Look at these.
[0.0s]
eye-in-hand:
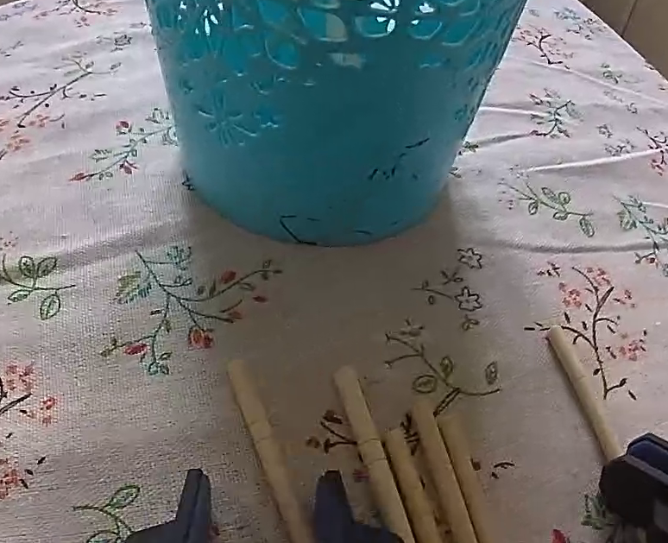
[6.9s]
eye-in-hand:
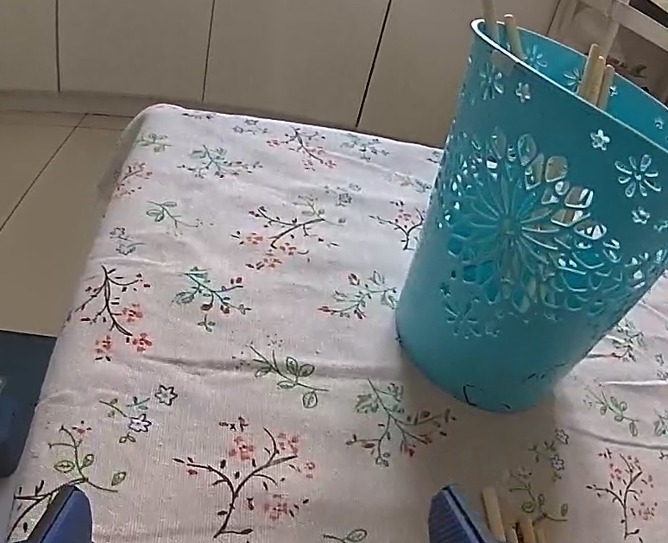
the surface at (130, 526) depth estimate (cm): 16.5
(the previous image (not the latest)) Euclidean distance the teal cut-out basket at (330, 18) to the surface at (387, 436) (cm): 10.4
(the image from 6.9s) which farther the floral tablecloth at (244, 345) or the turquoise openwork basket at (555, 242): floral tablecloth
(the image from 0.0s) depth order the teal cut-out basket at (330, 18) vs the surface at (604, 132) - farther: surface at (604, 132)
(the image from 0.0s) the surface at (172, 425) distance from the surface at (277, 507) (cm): 3.5
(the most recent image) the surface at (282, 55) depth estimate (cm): 115.4
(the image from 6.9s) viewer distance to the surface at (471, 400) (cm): 25.5
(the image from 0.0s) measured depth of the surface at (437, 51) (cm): 12.0
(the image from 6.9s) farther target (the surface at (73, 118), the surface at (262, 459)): surface at (73, 118)
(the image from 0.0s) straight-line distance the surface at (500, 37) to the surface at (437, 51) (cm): 2.6
